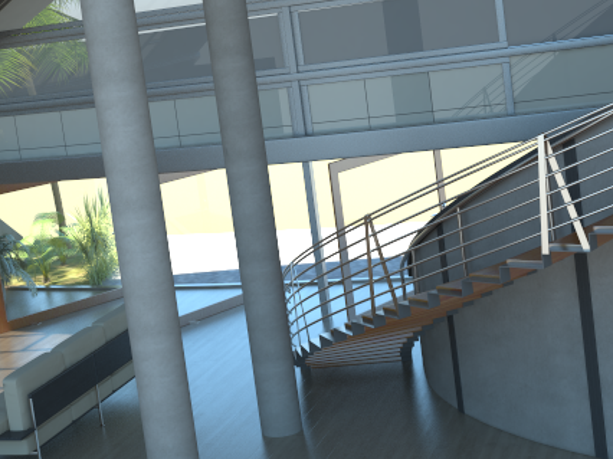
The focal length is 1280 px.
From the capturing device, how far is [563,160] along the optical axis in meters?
9.93

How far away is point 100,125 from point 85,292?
359 inches

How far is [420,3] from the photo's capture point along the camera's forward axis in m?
14.5

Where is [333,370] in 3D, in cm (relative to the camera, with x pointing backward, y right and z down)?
(-1350, 27, 147)

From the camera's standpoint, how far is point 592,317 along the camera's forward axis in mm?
10053

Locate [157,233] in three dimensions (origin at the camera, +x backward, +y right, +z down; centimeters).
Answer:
(-914, -107, 3)

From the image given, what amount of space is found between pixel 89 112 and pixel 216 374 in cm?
424

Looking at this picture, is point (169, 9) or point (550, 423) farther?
point (169, 9)

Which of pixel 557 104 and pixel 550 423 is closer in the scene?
pixel 550 423

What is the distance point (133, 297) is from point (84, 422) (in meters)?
3.98

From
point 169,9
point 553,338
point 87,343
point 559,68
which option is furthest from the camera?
point 169,9

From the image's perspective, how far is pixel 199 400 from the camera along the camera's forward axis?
13.0 metres

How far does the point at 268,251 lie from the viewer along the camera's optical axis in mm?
11391

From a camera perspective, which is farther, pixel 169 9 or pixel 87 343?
pixel 169 9

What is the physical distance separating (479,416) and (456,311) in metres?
0.98

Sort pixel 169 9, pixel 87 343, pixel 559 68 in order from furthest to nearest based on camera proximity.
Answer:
1. pixel 169 9
2. pixel 559 68
3. pixel 87 343

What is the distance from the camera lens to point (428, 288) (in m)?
12.0

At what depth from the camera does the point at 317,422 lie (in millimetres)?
11946

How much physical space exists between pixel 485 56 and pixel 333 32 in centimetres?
179

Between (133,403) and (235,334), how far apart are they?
2492mm

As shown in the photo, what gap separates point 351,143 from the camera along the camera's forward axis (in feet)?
48.5

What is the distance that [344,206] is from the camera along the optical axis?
48.8 ft

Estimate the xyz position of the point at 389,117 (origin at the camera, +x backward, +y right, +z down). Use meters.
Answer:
(-14.90, 0.96, -1.31)
